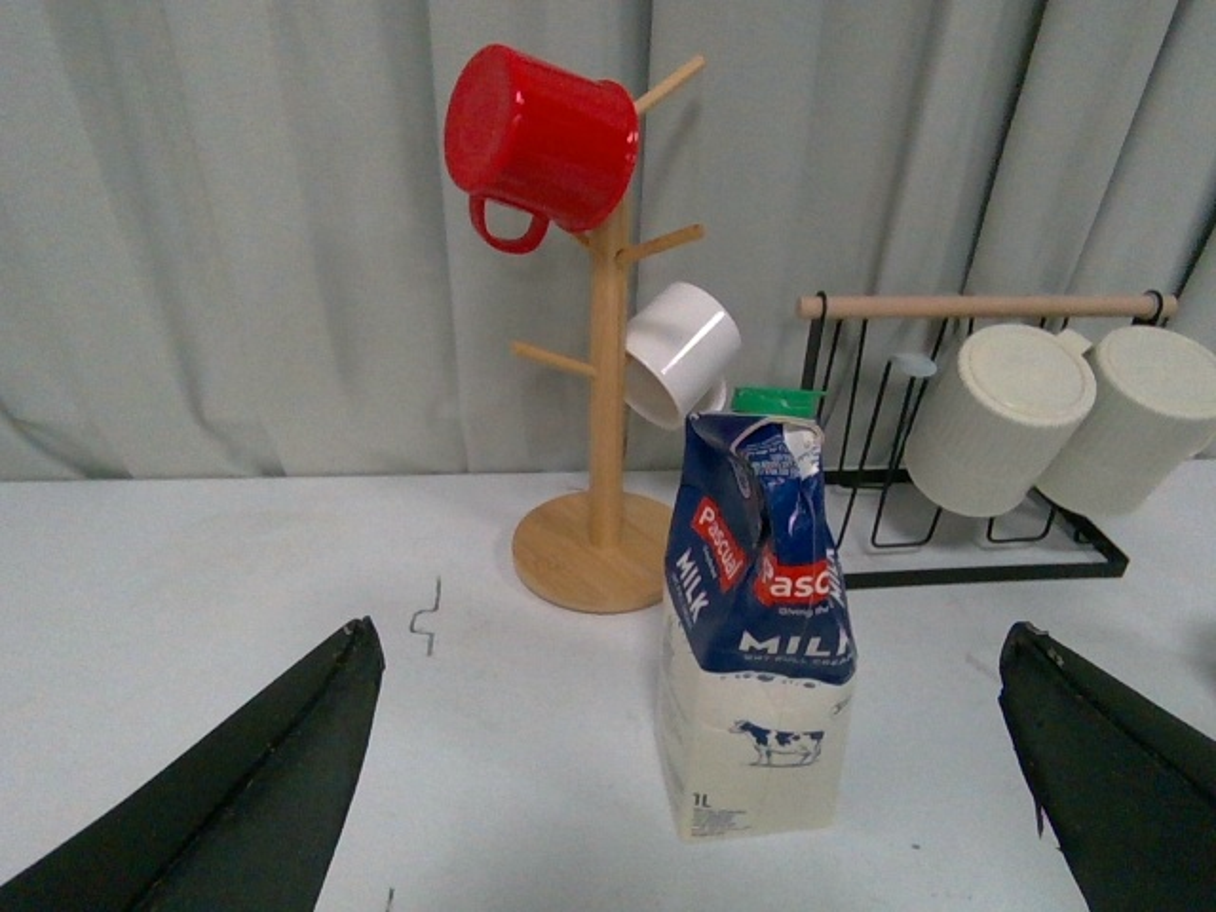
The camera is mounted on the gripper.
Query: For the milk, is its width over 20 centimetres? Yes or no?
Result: no
